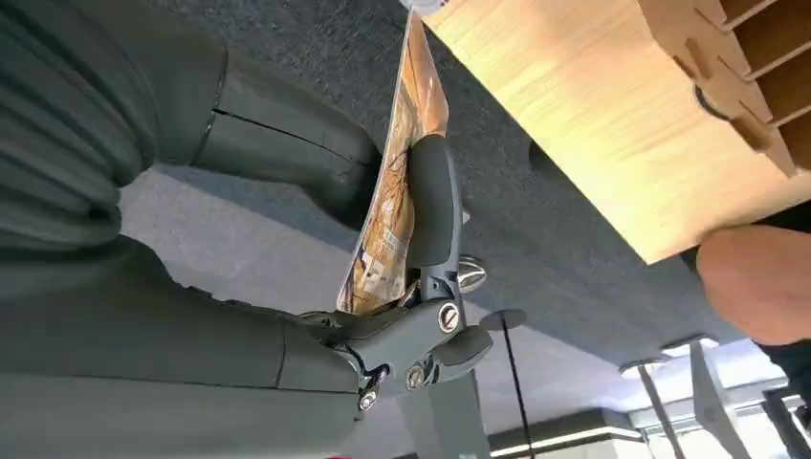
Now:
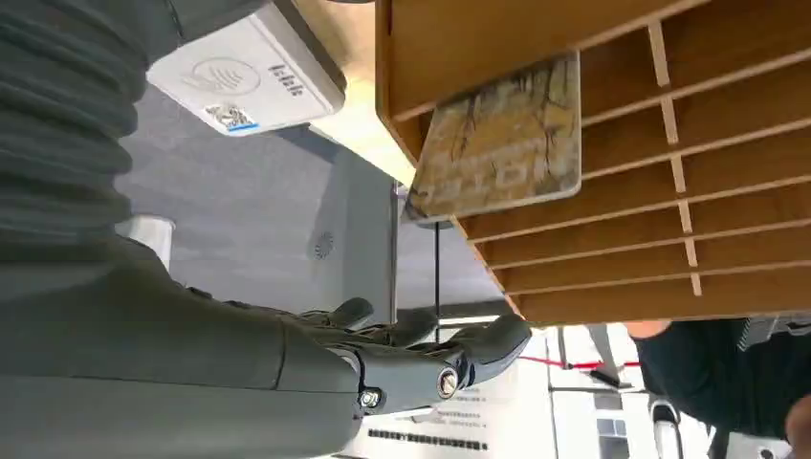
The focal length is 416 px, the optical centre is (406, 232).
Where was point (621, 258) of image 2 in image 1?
out of view
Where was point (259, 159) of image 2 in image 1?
[319, 274]
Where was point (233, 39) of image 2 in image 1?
out of view
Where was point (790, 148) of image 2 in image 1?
out of view
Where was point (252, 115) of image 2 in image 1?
out of view
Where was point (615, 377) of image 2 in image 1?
out of view
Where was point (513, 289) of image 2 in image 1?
[787, 115]
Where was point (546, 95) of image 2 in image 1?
out of view
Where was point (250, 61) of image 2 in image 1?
out of view
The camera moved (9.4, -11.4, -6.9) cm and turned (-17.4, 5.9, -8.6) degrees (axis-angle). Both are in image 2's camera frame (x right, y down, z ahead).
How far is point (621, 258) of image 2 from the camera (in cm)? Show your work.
Match in image 1: out of view, so can't triangulate
Depth: about 21.2 cm
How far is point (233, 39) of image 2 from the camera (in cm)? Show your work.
Match in image 1: out of view, so can't triangulate
Depth: about 17.5 cm
